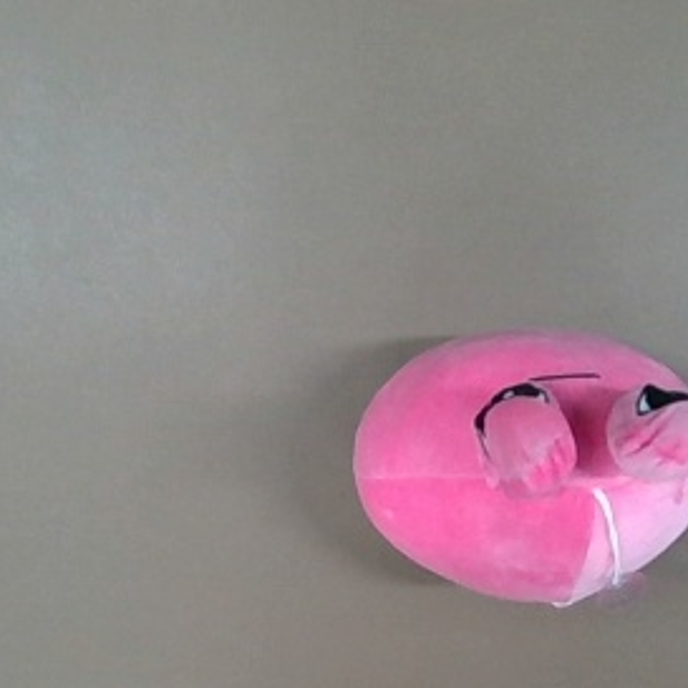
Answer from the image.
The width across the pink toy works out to 7 inches.
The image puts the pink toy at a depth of 17 inches.
